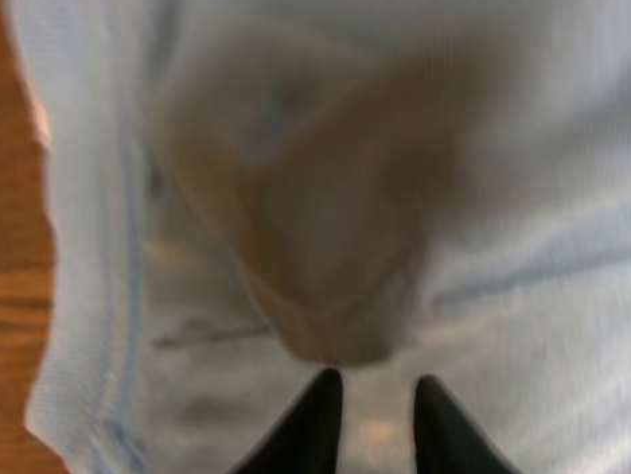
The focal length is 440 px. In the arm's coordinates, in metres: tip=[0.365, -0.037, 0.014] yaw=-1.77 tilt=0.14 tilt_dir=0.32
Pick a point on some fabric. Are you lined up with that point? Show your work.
Fabric: pixel (604, 302)
Where the gripper would land: (383, 341)
Gap right in the image ≈ 0.054 m
Gap up in the image ≈ 0.014 m
Image right, in the arm's axes = (cos(yaw), sin(yaw)) = (cos(-1.77), sin(-1.77)) = (-0.198, -0.980)
Image up, in the arm's axes = (-sin(yaw), cos(yaw)) = (0.980, -0.198)
Move = gap right × image right + gap up × image up = 0.054 × (-0.198, -0.980) + 0.014 × (0.980, -0.198) = (0.003, -0.056) m
Goal = tip + move = (0.365, -0.037) + (0.003, -0.056) = (0.368, -0.093) m
Length of the move = √(0.003² + (-0.056)²) = 0.056 m
Lined up (within 0.02 m)? 0.056 ≥ 0.02, so no
